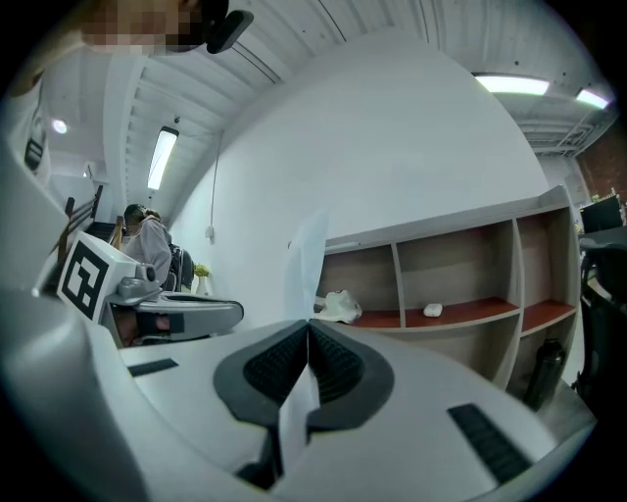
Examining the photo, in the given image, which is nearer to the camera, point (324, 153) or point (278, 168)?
point (324, 153)

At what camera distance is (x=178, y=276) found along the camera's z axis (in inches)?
33.13

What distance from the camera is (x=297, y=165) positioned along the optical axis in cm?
68.2

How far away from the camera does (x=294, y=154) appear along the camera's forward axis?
0.699 metres

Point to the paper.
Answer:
[309, 261]

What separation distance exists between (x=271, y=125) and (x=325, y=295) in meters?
1.124

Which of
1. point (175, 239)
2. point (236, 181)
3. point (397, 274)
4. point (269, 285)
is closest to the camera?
point (397, 274)

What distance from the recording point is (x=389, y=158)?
0.452 m

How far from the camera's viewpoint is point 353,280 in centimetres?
50.4

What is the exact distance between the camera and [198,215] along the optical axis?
144.9cm

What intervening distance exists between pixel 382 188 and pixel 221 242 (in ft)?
3.728

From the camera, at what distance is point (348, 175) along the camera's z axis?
0.538 meters

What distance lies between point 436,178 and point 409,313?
428 millimetres

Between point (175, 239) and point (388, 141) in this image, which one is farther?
point (175, 239)

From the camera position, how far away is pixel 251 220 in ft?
2.803

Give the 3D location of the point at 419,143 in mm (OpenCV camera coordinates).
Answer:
(381, -372, 390)

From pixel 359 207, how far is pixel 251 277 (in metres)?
0.698

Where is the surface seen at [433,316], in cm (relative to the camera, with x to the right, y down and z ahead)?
(31.1, 17.4, 29.8)
